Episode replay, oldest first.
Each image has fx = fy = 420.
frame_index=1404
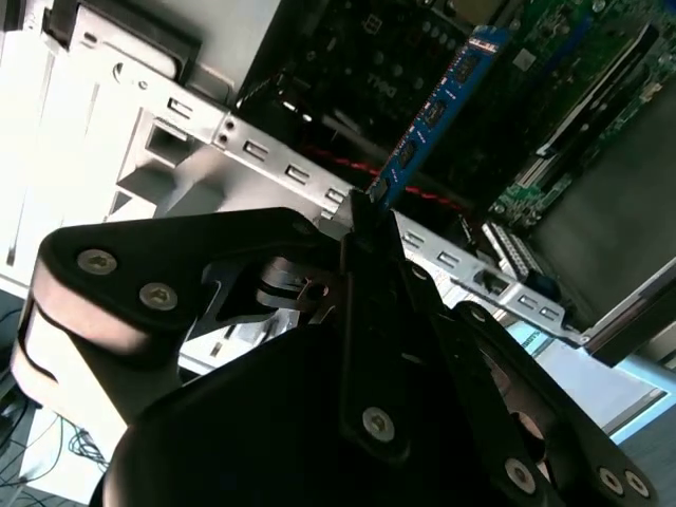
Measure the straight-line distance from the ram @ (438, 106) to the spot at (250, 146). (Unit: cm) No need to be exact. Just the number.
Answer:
9
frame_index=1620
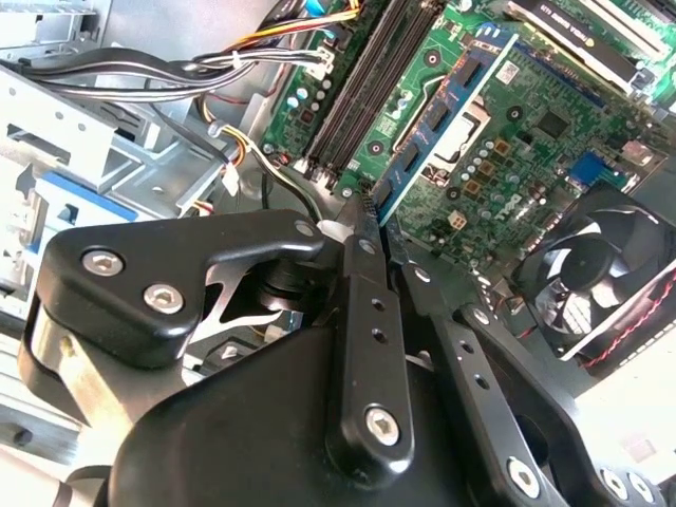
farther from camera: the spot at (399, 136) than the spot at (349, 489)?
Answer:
yes
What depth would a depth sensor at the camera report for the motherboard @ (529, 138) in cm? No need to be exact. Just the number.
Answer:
31
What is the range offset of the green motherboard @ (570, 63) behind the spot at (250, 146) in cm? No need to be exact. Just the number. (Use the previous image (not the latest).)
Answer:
9
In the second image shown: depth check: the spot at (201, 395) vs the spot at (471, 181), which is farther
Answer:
spot at (471, 181)
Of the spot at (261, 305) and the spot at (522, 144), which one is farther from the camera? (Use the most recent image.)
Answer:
spot at (522, 144)
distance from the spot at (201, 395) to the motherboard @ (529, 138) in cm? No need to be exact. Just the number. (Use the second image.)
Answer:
32
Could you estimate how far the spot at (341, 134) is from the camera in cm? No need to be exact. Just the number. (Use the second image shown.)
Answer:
32
